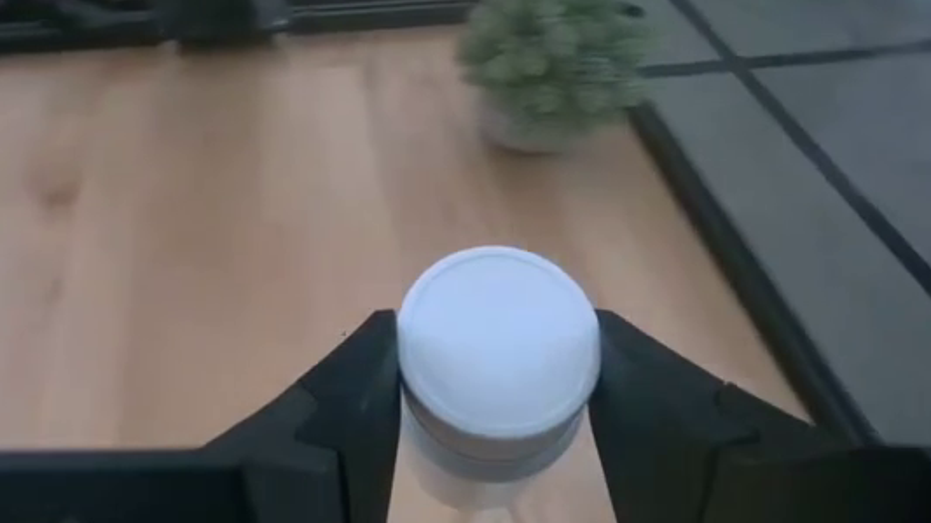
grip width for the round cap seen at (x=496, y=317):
34 mm.
